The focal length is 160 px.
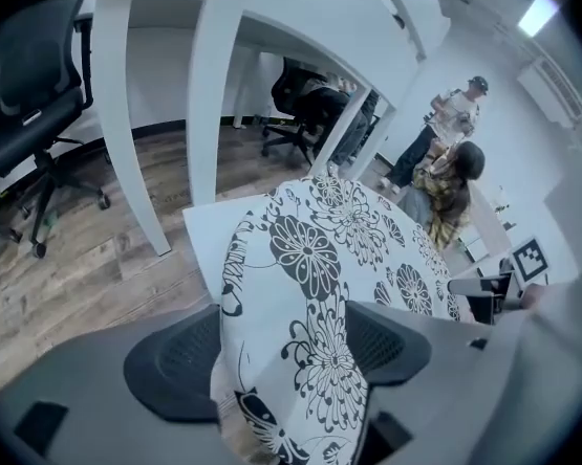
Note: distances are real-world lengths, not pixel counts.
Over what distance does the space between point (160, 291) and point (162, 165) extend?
67.7cm

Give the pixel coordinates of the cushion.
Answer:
(309, 272)

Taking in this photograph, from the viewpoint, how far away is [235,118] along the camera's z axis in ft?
3.656

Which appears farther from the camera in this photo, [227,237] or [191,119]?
[227,237]

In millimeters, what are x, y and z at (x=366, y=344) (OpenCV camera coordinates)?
(38, 56, 65)

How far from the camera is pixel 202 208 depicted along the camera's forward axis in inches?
6.45

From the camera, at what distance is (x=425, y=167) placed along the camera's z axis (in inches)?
31.53

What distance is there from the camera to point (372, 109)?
127.1 cm

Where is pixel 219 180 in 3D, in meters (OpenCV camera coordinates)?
(-0.387, -0.284, 0.793)

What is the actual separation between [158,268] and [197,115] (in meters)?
0.563

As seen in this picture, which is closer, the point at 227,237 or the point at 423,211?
the point at 227,237

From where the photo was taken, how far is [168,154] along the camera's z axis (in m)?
0.736

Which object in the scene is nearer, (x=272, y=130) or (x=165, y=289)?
(x=165, y=289)

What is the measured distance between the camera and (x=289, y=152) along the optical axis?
1.224 metres

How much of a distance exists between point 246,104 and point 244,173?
76.5cm

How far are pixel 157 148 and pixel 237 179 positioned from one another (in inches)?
22.63

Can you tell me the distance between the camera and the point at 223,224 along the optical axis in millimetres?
163

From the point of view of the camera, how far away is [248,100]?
3.496 ft
